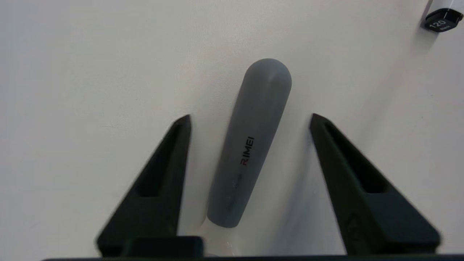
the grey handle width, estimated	2.1 cm.
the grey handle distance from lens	10.4 cm.
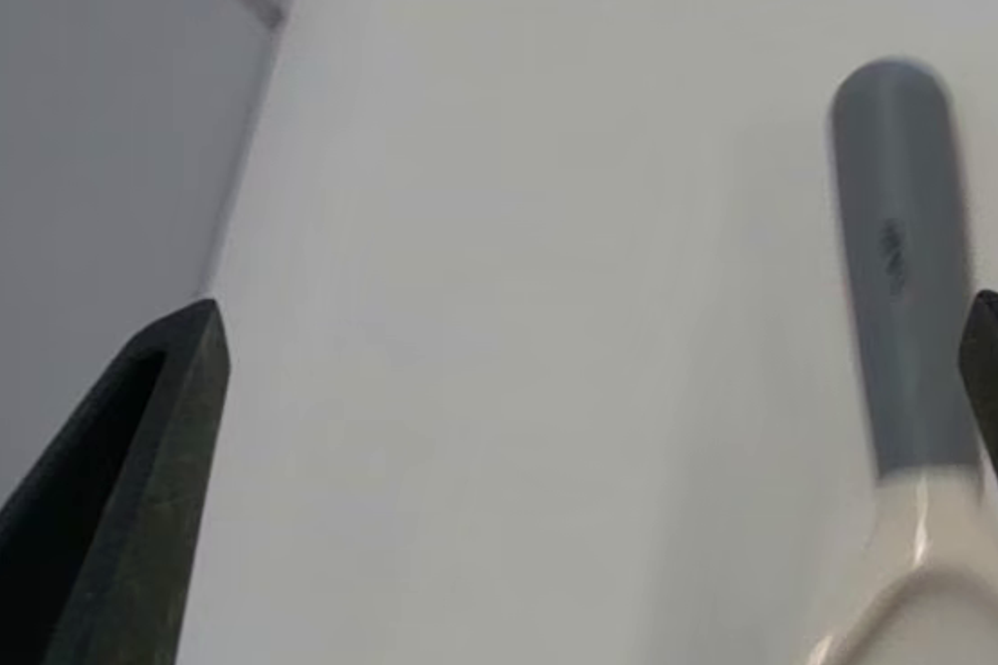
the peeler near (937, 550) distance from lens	22.1 cm.
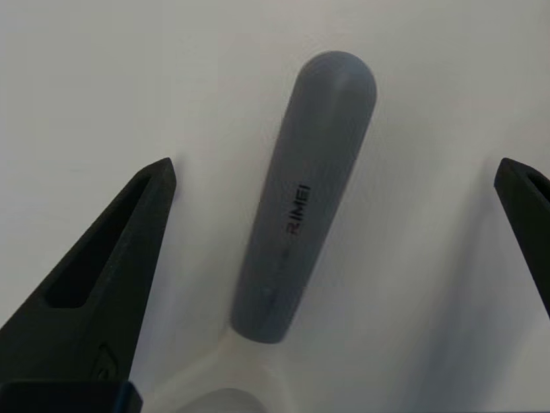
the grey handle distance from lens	11.1 cm.
